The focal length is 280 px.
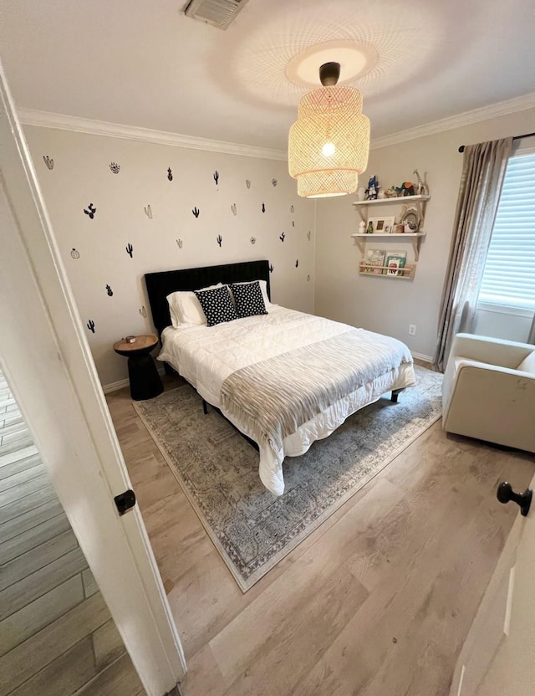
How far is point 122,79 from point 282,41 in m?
1.01

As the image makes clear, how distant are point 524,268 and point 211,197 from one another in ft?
10.0

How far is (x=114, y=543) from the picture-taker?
68 centimetres

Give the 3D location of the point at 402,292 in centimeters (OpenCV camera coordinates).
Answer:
(159, -66, 330)

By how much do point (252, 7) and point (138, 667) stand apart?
2.48 m

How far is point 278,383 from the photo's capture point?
175cm

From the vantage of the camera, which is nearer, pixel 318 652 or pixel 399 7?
pixel 318 652

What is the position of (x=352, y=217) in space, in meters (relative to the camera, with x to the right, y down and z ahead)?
(1.08, -1.65, 3.54)

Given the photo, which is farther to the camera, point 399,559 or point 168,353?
point 168,353

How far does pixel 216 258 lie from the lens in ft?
10.7

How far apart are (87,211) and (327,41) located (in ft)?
7.16

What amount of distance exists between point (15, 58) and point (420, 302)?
11.9ft

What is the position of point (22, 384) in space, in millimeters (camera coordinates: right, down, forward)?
(-469, 69, 534)

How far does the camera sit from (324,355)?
2098mm

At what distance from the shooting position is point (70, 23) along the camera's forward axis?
48.9 inches

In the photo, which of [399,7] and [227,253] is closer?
[399,7]

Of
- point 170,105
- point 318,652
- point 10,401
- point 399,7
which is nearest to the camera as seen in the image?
point 318,652

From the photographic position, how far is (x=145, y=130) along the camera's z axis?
2508 mm

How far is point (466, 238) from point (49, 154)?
3644 millimetres

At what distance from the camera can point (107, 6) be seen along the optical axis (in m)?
1.17

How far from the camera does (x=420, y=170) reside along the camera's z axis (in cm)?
286

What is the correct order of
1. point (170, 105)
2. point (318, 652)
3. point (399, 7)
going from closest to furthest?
point (318, 652) → point (399, 7) → point (170, 105)

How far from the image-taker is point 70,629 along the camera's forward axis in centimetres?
113
